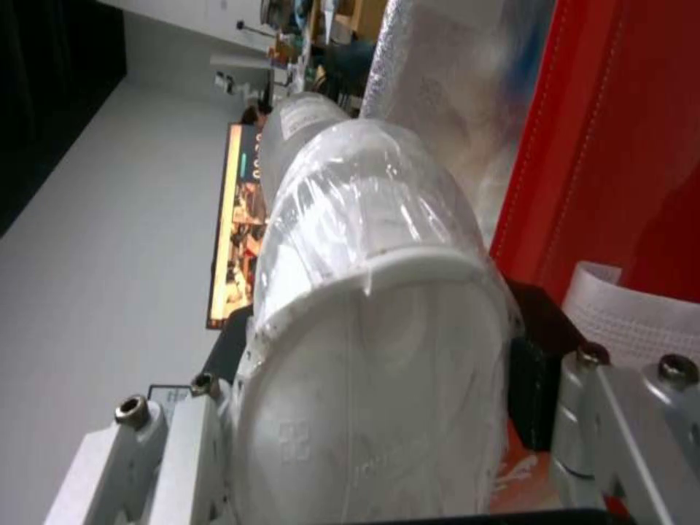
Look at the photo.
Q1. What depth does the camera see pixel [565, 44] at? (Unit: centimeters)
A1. Approx. 11.6 cm.

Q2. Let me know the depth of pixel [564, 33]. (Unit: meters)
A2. Approx. 0.115 m.

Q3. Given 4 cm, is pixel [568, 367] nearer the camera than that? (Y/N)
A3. N.

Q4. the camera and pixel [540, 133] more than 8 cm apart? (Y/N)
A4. Y.

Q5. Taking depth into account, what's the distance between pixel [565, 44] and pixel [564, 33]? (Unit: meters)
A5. Approx. 0.003 m.

